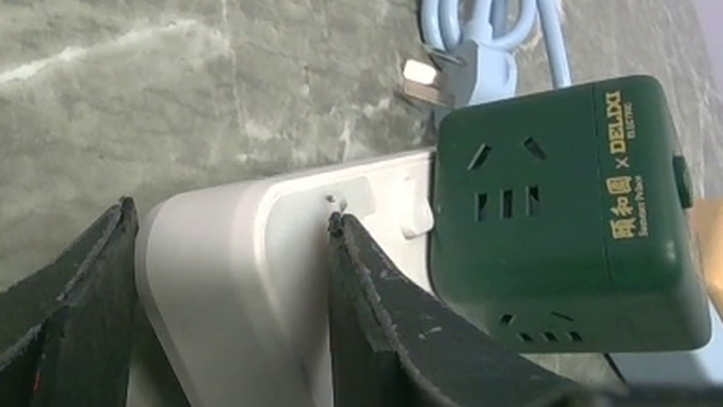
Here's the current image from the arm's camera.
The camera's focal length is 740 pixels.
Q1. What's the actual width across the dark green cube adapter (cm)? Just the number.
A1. 5.9

